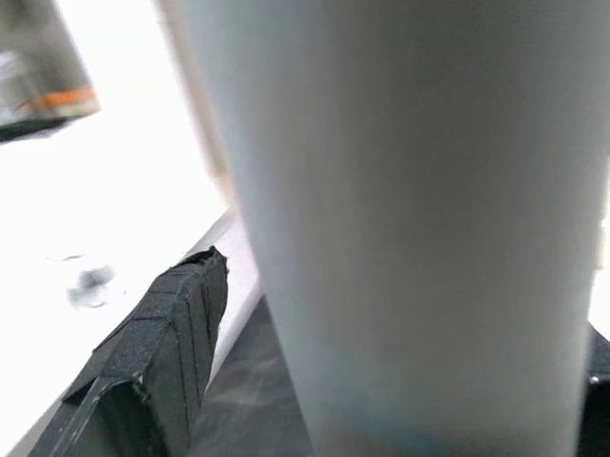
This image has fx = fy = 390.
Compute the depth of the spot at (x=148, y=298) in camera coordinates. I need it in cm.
approx. 7.7 centimeters
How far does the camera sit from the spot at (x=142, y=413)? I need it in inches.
approx. 2.4 inches
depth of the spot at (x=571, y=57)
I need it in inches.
approx. 1.8 inches
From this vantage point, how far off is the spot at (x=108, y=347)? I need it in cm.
approx. 6.6 centimeters
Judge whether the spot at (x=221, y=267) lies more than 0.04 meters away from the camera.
yes
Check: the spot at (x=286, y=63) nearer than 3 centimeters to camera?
no
